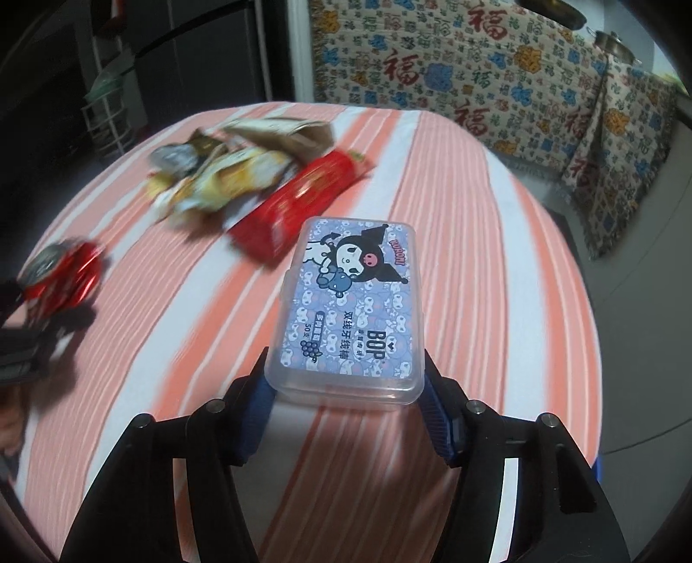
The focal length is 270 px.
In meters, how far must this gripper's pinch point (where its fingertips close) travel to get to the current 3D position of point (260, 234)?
0.08

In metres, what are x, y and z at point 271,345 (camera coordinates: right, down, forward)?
(-0.027, 0.022, 0.093)

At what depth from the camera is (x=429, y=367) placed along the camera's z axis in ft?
0.31

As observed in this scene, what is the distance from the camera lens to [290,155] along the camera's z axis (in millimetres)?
169

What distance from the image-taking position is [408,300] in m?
0.10

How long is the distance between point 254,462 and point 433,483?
0.07 m

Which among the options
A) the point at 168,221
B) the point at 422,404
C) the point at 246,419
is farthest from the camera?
the point at 168,221

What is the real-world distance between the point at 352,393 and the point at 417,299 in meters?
0.04

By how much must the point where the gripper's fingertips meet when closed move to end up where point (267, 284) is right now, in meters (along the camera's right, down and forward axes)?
(-0.042, -0.037, 0.009)

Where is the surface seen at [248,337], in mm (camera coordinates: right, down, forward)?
(-46, 25, 121)

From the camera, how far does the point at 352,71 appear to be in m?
0.61

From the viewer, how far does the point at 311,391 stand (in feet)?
0.29

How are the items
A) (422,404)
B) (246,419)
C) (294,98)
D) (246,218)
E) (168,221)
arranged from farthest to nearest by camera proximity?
(294,98) > (168,221) > (246,218) > (422,404) > (246,419)

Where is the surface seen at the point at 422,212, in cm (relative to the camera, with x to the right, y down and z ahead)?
(5.2, -4.8, 16.4)

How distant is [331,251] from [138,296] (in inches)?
5.14

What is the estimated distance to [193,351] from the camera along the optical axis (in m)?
0.12

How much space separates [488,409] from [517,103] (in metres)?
0.84

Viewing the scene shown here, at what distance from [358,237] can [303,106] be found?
311mm

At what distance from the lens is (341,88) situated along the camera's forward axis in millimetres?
670

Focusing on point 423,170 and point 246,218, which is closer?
point 246,218

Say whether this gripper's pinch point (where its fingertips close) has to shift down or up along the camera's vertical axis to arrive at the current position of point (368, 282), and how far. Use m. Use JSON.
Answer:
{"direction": "up", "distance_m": 0.038}

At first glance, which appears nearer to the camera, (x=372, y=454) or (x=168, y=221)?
(x=372, y=454)

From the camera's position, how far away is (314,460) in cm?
8.9

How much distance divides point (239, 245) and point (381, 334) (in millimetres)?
106

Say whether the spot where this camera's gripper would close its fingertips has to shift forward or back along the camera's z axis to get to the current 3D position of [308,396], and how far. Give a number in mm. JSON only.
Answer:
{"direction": "back", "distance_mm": 39}

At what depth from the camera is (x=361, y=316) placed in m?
0.10

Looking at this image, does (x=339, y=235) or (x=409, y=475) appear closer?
(x=409, y=475)
